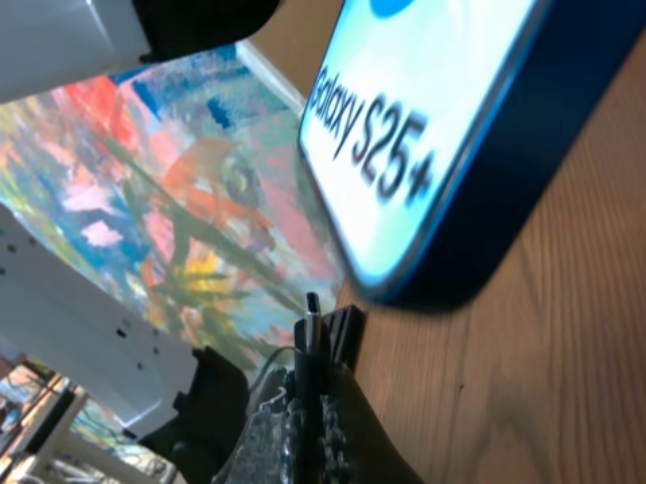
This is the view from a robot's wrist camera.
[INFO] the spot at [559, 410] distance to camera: 29.8 cm
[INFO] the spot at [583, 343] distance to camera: 31.7 cm
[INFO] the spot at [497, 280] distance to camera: 41.6 cm
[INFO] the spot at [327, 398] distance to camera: 7.8 cm
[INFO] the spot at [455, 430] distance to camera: 34.2 cm
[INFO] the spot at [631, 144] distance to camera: 40.7 cm
